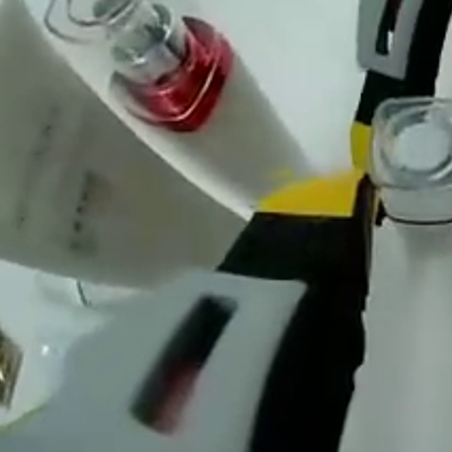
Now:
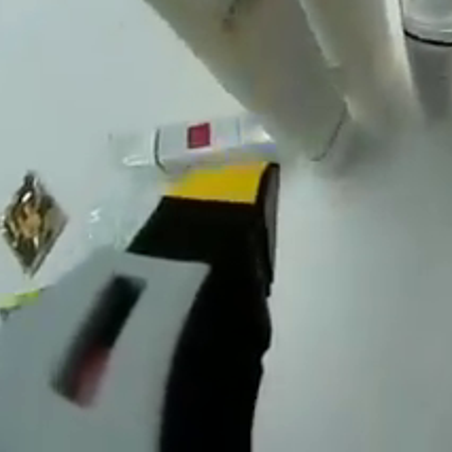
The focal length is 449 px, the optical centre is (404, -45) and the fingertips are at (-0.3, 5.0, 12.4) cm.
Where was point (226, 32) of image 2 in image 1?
[77, 255]
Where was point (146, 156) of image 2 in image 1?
[74, 296]
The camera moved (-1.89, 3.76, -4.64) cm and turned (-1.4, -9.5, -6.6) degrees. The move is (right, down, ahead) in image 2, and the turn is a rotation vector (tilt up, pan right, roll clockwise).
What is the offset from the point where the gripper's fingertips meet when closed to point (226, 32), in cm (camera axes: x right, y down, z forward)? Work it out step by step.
Match in image 1: (77, 255)
Lens distortion: too large to triangulate
Depth by eye ≈ 13.1 cm
Right of the camera ≈ -5.6 cm
Down from the camera ≈ 2.4 cm
From the fingertips = (right, down, depth) - fingertips = (-5.6, 2.4, 13.1) - (-0.3, 5.0, 12.4) = (-5.3, -2.6, 0.7) cm
Is that point where the fingertips would close? no
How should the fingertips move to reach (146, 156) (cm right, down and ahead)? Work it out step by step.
Match in image 1: (74, 296)
Lens distortion: too large to triangulate
Depth by eye ≈ 21.6 cm
Right of the camera ≈ -15.4 cm
Down from the camera ≈ 12.0 cm
From the fingertips = (right, down, depth) - fingertips = (-15.4, 12.0, 21.6) - (-0.3, 5.0, 12.4) = (-15.1, 7.0, 9.2) cm
Is that point where the fingertips would close? no
